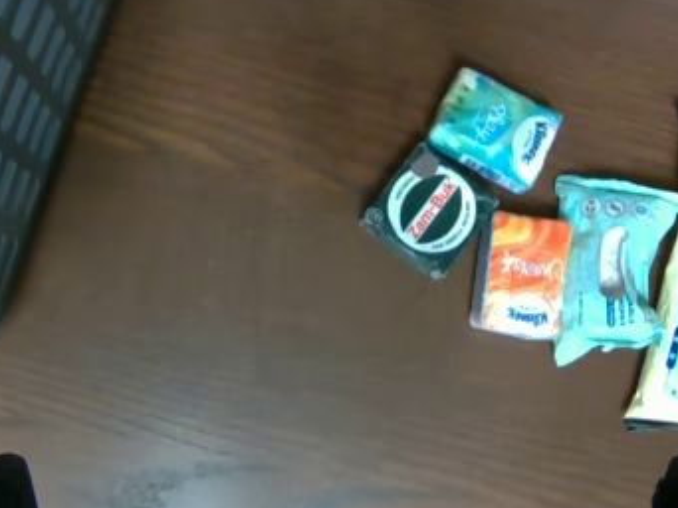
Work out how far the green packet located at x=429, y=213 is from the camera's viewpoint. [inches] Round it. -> 16
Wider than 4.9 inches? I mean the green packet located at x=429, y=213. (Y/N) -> N
